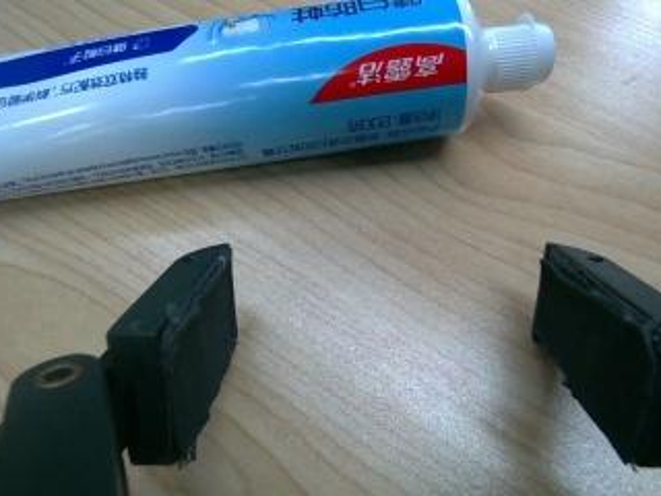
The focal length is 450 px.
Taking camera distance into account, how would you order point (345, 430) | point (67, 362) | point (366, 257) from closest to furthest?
1. point (67, 362)
2. point (345, 430)
3. point (366, 257)

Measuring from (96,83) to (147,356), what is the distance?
7.7cm

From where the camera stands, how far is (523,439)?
92mm

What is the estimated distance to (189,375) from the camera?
0.069m

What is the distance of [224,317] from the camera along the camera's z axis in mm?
86

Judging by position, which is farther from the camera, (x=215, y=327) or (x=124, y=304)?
(x=124, y=304)

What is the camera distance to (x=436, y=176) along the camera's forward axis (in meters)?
0.127

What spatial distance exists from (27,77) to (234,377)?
90 millimetres

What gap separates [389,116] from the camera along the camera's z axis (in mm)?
111

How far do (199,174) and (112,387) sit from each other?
79 millimetres

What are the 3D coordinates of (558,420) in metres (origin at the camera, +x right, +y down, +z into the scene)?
(0.049, 0.037, 0.094)

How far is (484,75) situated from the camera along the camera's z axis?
11.0cm

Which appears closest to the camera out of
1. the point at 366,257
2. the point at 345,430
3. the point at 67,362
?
the point at 67,362

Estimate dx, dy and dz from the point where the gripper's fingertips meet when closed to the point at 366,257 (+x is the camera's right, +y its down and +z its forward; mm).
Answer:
(-3, -6, 3)

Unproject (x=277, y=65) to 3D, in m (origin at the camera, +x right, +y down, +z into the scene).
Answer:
(-0.012, -0.043, 0.105)

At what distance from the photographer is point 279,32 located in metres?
0.107

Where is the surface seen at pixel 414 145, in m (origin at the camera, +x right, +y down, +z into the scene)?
(0.025, -0.030, 0.133)

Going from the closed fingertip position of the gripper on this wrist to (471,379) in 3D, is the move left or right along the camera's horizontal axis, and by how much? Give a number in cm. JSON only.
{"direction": "right", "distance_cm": 1.9}

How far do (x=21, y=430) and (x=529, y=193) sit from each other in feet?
0.396

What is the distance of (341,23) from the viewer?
0.106m

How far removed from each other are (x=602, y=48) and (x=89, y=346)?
18.3cm

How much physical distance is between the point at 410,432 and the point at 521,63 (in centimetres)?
9.5

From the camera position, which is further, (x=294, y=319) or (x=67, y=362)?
(x=294, y=319)

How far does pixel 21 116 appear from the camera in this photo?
109mm

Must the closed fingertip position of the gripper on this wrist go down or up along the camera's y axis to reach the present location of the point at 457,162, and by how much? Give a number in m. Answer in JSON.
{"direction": "up", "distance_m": 0.033}

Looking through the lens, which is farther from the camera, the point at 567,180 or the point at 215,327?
the point at 567,180

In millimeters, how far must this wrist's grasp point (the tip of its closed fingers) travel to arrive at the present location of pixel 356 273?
7
